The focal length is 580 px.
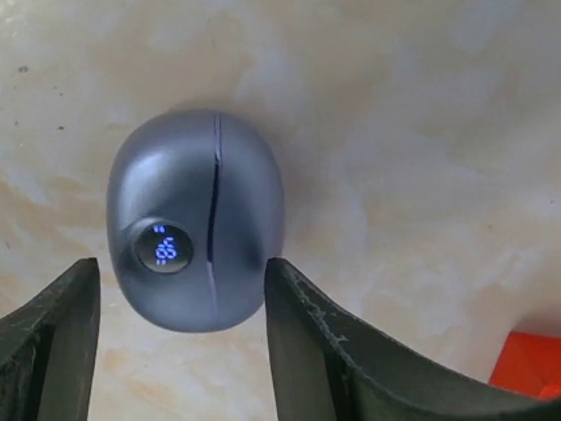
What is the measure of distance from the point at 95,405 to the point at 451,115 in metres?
0.15

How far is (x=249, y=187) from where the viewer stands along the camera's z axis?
0.468 ft

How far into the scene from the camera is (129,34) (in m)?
0.15

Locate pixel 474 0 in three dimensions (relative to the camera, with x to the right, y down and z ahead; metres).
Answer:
(0.049, -0.053, 0.153)

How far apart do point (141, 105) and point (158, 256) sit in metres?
0.04

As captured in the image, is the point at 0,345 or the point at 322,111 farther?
the point at 322,111

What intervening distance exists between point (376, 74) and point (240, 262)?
63 mm

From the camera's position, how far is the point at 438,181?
0.17 meters

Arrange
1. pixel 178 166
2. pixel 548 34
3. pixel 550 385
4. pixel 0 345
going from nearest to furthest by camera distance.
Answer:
pixel 0 345 < pixel 178 166 < pixel 548 34 < pixel 550 385

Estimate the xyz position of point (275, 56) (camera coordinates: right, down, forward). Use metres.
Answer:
(-0.002, -0.041, 0.156)

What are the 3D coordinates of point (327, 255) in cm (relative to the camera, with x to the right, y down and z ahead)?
(1.4, 1.4, 18.3)

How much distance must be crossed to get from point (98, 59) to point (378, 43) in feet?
0.25

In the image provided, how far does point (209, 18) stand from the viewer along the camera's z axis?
15.1 cm

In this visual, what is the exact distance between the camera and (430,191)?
0.17 m

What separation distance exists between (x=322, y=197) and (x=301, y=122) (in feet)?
0.08

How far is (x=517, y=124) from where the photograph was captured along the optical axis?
16.8 centimetres

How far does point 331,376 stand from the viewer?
0.09 meters

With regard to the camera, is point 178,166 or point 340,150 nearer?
point 178,166

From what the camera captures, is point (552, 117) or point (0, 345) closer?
point (0, 345)

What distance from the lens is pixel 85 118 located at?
160mm

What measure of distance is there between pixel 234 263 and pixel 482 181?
7.7 centimetres

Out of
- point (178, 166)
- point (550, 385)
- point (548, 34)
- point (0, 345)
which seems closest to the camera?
point (0, 345)

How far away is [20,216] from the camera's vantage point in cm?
17.2
